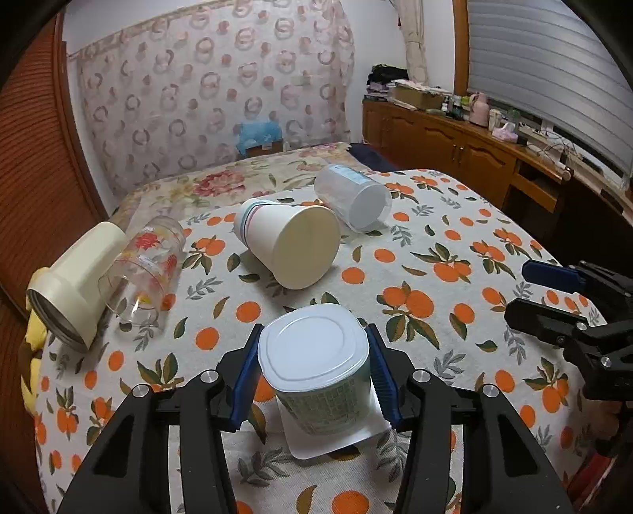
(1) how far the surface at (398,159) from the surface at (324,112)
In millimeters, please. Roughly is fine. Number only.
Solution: 767
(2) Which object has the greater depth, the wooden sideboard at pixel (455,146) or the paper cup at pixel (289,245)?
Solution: wooden sideboard
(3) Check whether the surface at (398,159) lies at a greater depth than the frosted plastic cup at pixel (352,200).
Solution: Yep.
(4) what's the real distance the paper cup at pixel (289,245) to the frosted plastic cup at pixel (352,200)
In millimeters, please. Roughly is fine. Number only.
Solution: 92
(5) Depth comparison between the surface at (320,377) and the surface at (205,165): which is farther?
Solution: surface at (205,165)
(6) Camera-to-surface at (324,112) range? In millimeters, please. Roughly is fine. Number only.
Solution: 1806
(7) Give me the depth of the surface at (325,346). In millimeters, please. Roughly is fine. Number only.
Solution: 92
